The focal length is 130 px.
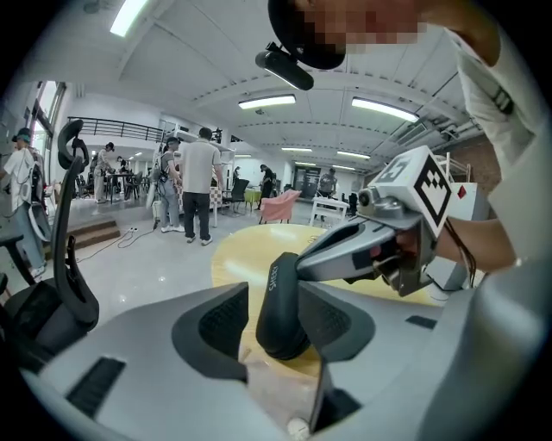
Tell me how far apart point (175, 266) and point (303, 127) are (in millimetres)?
5214

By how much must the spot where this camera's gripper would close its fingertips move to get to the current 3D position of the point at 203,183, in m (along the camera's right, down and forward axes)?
(-0.956, -0.525, 1.456)

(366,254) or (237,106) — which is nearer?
(366,254)

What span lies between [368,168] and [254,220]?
5.436m

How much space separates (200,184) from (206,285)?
1.234 metres

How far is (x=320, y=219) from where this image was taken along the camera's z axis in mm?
3459

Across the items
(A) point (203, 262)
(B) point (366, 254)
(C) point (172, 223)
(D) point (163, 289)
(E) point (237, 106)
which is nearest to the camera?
(B) point (366, 254)

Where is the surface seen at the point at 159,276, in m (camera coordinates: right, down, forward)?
(-1.093, 0.552, 0.930)

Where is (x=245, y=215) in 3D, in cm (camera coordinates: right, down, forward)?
(-67.0, -6.6, 291.0)

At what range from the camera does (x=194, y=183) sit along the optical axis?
1.518 meters

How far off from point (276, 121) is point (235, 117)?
1.398 metres

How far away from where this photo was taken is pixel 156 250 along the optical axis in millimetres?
1248

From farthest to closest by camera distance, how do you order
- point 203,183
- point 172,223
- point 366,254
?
point 172,223 > point 203,183 > point 366,254

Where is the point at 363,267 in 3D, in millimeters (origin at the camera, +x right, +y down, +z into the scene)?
(86, 47, 108)

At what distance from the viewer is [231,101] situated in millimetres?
2633

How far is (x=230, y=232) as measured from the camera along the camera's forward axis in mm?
2043

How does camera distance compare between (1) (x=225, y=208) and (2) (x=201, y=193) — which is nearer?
(2) (x=201, y=193)

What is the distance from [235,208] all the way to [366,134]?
4777 millimetres

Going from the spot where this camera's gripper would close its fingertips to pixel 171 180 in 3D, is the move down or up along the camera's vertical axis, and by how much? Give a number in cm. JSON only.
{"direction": "up", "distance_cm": 66.5}

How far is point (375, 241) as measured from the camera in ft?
0.338

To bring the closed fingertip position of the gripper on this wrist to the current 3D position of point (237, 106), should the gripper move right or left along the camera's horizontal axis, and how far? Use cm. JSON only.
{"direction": "left", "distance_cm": 105.9}

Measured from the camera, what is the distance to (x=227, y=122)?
3.600 meters

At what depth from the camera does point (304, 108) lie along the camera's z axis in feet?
9.126

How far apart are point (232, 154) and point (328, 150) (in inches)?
152.68

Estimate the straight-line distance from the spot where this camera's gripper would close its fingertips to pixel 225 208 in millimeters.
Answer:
3387

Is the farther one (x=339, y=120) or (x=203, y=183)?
(x=339, y=120)

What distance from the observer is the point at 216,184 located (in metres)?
2.220
